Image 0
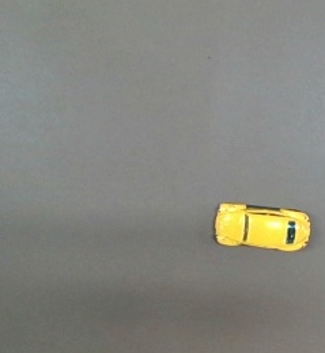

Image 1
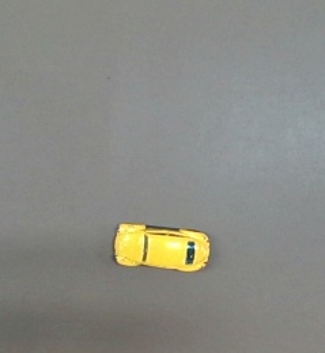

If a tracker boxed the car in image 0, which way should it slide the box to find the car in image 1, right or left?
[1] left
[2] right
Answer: [1] left
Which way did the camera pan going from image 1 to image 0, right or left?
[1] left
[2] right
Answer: [1] left
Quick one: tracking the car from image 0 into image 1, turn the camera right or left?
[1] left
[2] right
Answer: [1] left
